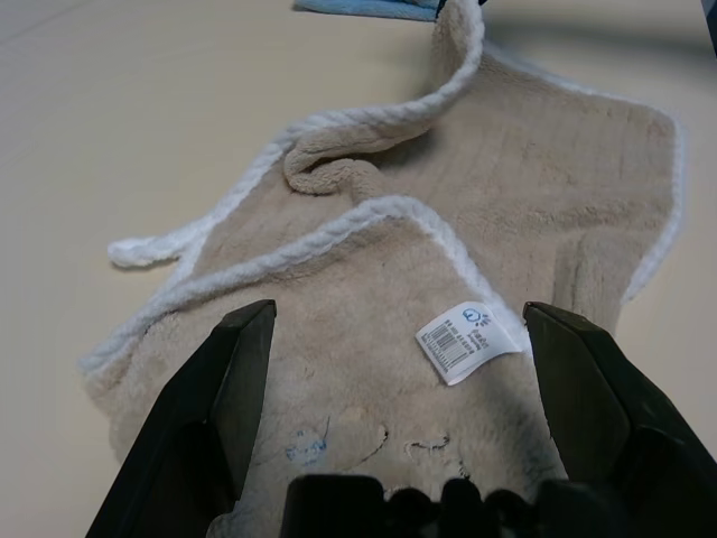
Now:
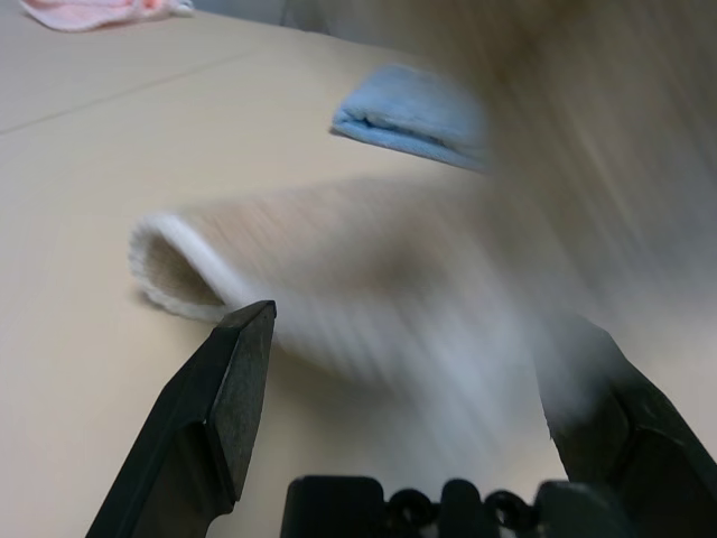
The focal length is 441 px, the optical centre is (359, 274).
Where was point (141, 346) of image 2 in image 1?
[151, 208]
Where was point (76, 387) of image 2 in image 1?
[100, 247]
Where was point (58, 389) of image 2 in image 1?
[85, 251]
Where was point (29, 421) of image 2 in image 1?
[67, 278]
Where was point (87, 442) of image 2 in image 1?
[123, 285]
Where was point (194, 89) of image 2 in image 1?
out of view
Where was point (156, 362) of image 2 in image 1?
[168, 218]
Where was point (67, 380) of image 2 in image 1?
[91, 243]
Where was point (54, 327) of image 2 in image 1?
[66, 204]
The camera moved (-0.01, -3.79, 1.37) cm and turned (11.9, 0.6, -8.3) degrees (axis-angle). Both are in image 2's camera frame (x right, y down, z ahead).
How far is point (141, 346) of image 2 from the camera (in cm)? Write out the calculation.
In image 1: (151, 208)
Lens distortion: small
Without the rotation = (151, 208) rotated by (-11.9, -0.6, 8.3) degrees = (154, 270)
Disparity in y = 270 - 346 = -76 px
Pixels from centre = 270 - 274 = -4 px
Depth = (focal length * move down - pixels from centre * move ahead) / disparity = (441 * (-3.79) - (-4) * 1.37) / (-76) = (-1671.39 - (-5.48)) / (-76) = -1665.91 / (-76) = 21.9 cm
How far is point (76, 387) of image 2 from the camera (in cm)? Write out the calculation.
In image 1: (100, 247)
Lens distortion: small
Without the rotation = (100, 247) rotated by (-11.9, -0.6, 8.3) degrees = (94, 301)
Disparity in y = 301 - 387 = -86 px
Pixels from centre = 301 - 274 = 27 px
Depth = (focal length * move down - pixels from centre * move ahead) / disparity = (441 * (-3.79) - 27 * 1.37) / (-86) = (-1671.39 - 36.99) / (-86) = -1708.38 / (-86) = 19.9 cm
